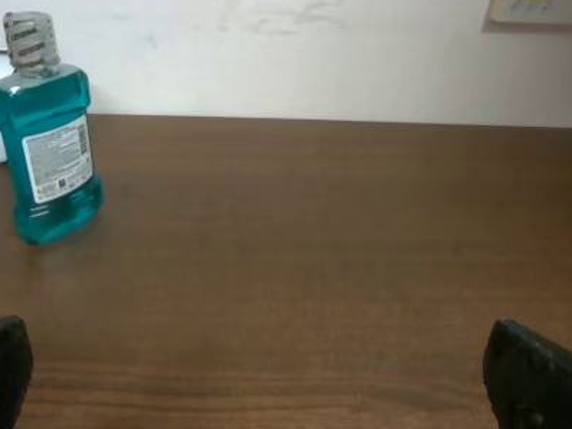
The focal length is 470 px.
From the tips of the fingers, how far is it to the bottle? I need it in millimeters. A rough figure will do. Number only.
297
